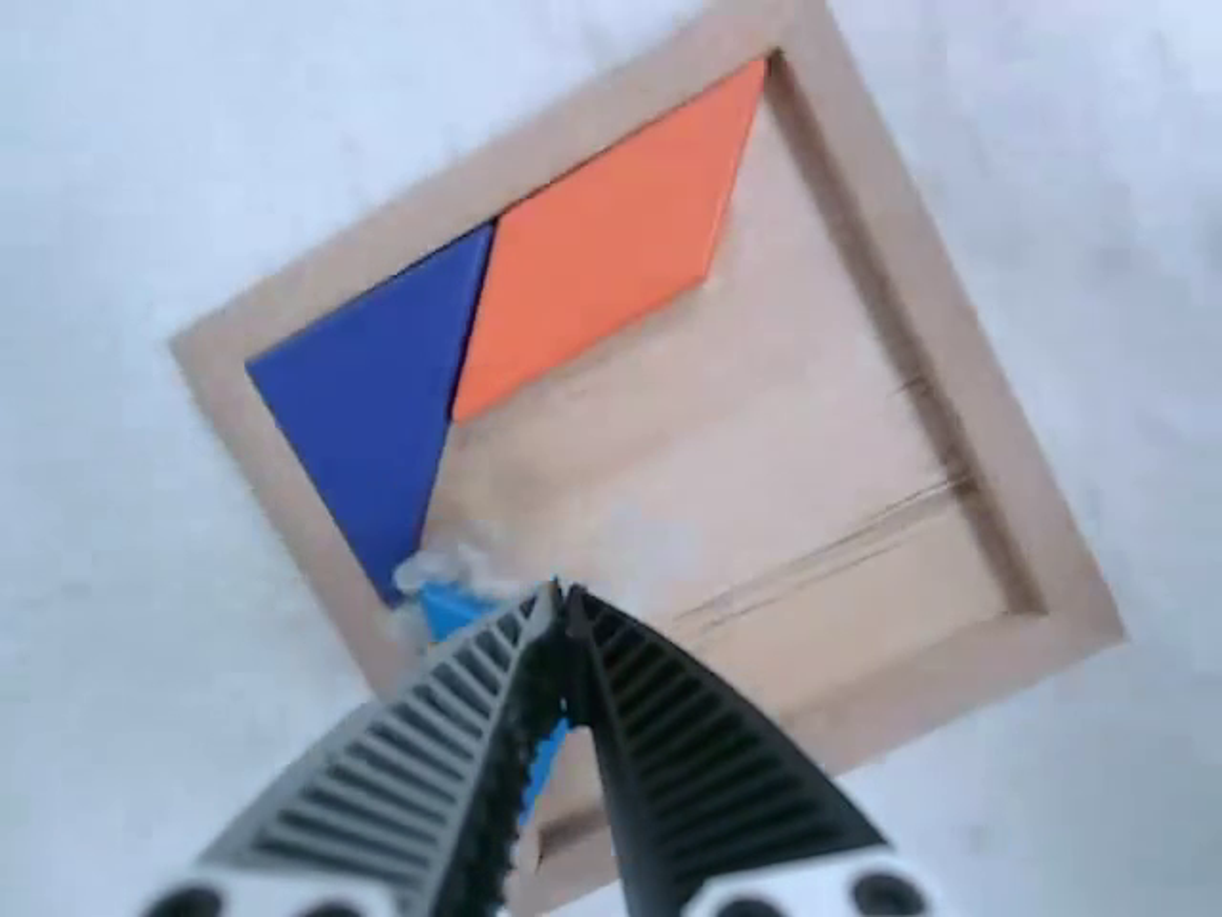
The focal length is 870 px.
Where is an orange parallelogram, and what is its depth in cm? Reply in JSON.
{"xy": [617, 237], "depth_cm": 13.3}
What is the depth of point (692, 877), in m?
0.08
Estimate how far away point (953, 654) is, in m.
0.15
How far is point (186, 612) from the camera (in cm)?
15.4
